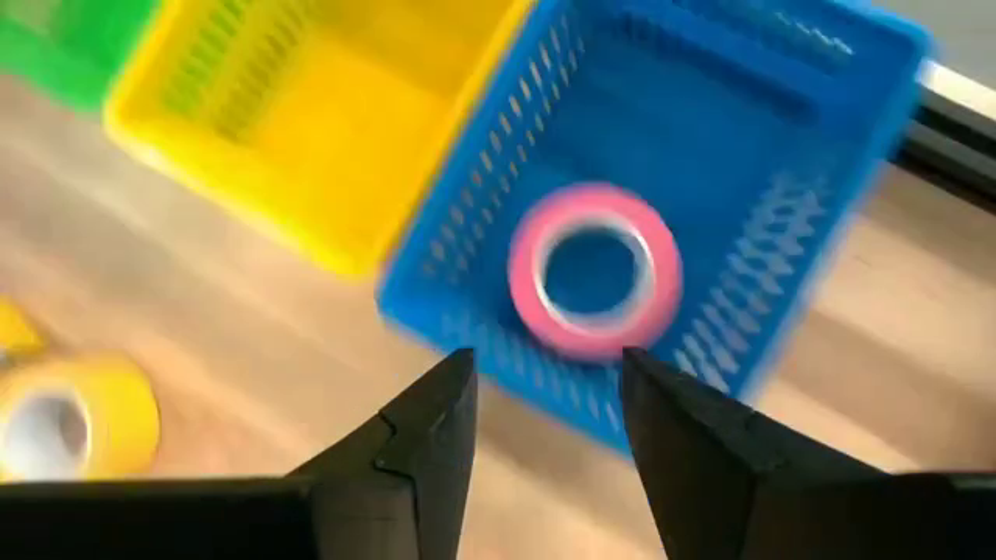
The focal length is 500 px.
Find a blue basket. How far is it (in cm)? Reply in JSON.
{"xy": [721, 103], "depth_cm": 20.4}
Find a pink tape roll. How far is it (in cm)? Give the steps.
Pixel: (589, 336)
Opposite edges: (514, 302), (672, 241)
Span in the image = √((672 - 514)² + (302 - 241)²) = 169 px
Physical span ≈ 6.0 cm
Distance = focal length × physical span / span in the image = 500 × 6.0 / 169 = 17.8 cm
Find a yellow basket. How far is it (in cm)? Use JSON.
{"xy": [291, 101], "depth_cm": 22.3}
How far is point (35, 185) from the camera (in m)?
0.238
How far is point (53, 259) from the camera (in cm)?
23.5
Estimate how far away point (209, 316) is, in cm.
22.5
